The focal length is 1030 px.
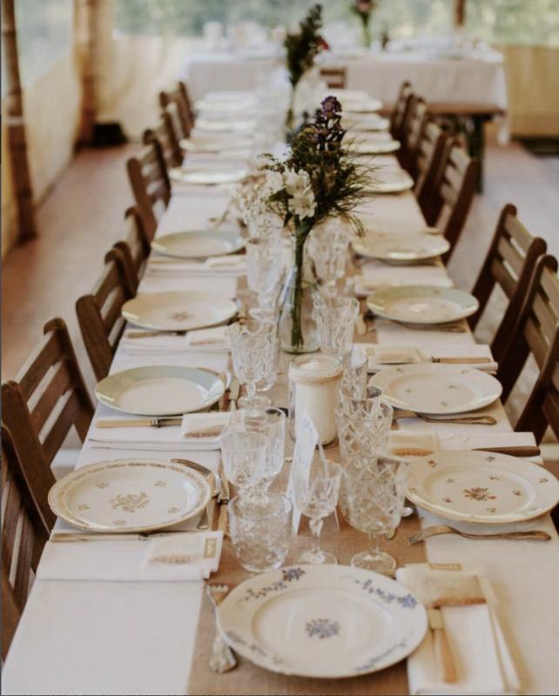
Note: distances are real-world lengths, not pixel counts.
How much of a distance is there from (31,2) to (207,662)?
6254 mm

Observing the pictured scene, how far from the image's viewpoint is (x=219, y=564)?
1621 millimetres

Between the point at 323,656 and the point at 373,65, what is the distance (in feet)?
20.2

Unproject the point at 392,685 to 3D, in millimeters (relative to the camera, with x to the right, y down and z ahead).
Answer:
(148, 442, 1351)

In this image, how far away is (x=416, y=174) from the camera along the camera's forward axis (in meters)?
5.33

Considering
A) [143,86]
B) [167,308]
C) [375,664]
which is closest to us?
[375,664]

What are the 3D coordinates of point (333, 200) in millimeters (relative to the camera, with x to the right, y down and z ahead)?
(121, -329, 2301)

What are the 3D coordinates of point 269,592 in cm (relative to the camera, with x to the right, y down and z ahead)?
(-1, 36, 151)

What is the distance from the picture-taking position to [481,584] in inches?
60.2

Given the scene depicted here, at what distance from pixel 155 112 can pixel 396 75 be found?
2561 millimetres

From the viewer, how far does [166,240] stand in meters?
3.33

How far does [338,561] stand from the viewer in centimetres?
163

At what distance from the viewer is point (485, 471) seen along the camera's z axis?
1.89 metres

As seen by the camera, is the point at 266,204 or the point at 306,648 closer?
the point at 306,648

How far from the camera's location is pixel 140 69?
8742mm

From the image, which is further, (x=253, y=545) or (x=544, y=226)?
(x=544, y=226)

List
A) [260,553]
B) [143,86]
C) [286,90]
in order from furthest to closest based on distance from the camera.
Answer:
[143,86] → [286,90] → [260,553]

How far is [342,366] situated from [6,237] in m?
4.21

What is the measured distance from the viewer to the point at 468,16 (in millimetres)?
8742

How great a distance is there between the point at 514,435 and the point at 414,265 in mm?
1247

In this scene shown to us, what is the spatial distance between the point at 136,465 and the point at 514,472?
69 centimetres

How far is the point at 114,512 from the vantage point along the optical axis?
1.77 m
